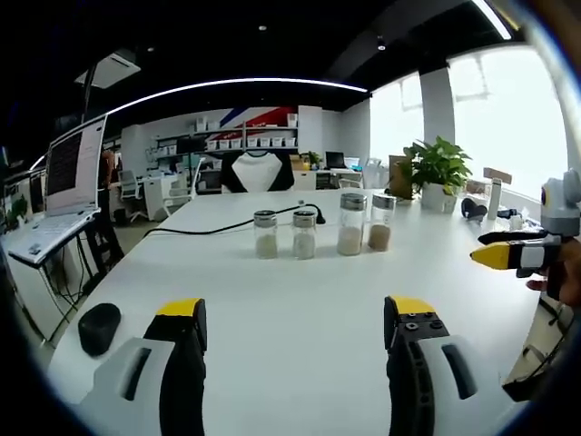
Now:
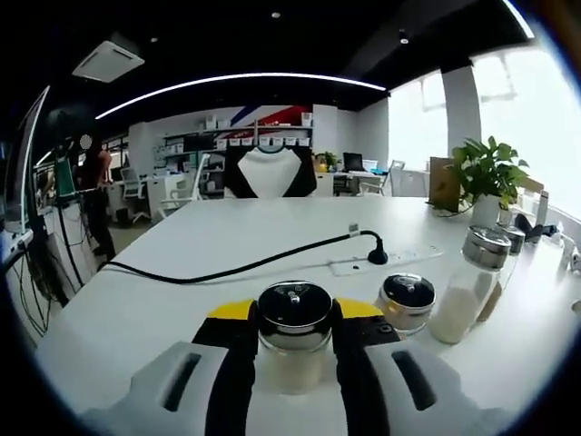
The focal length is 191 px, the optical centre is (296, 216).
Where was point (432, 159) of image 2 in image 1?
[390, 157]
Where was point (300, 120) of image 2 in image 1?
[286, 121]
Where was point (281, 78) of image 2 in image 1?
[268, 81]
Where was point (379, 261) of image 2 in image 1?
[320, 222]
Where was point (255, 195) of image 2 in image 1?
[245, 190]
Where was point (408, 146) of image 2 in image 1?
[388, 144]
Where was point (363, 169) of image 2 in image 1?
[344, 166]
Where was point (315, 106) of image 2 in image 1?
[300, 107]
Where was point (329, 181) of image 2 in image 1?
[311, 178]
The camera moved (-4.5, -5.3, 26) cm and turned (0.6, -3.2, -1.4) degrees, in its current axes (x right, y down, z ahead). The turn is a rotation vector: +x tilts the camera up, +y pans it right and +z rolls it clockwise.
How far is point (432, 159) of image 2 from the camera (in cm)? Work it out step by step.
Match in image 1: (390, 157)
Lens distortion: too large to triangulate
Depth by eye ≈ 77.8 cm
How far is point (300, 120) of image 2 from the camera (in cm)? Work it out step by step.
Match in image 1: (286, 121)
Lens distortion: too large to triangulate
Depth by eye ≈ 465.1 cm
